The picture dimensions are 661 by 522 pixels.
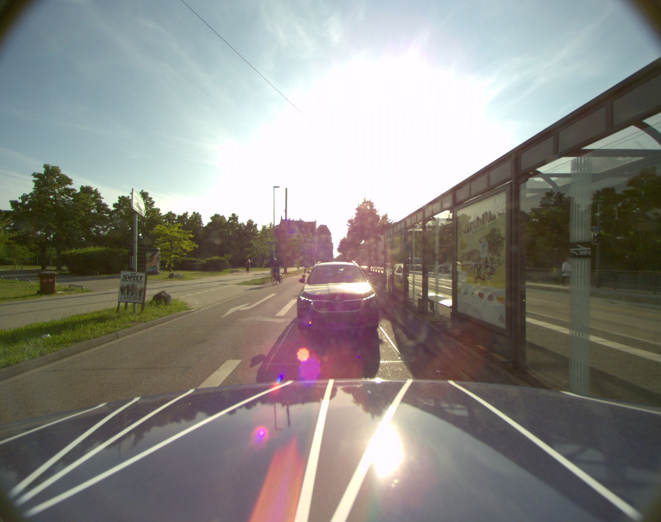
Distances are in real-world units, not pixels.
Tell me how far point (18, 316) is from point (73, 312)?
3.37ft

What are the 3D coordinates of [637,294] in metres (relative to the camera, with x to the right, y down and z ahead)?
(14.16, 1.42, 10.75)

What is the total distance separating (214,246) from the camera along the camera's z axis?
187 feet

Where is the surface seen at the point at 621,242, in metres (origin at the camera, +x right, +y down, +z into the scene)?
(29.39, -2.19, 23.52)

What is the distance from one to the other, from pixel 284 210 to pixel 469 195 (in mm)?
28124

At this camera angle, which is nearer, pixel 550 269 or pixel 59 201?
pixel 550 269

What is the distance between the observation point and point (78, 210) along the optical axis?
3090 centimetres

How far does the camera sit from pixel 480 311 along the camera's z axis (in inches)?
128

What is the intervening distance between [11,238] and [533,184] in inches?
1168

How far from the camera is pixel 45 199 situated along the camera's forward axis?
104 feet

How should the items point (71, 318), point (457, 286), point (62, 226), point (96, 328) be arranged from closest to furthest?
1. point (457, 286)
2. point (96, 328)
3. point (71, 318)
4. point (62, 226)

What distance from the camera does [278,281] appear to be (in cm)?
1659

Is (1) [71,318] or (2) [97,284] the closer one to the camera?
(1) [71,318]

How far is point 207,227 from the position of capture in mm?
49881

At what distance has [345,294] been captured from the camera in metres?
4.95

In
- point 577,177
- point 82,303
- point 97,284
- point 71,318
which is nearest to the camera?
point 577,177

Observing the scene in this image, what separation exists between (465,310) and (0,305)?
1395 centimetres

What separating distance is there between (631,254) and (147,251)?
4192 cm

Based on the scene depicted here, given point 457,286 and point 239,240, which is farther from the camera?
point 239,240

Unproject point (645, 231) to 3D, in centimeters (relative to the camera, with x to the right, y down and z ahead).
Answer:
(2390, -246, 1770)

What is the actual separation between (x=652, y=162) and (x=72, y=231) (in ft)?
151

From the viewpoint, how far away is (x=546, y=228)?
1486 inches

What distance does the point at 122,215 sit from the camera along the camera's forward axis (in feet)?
136
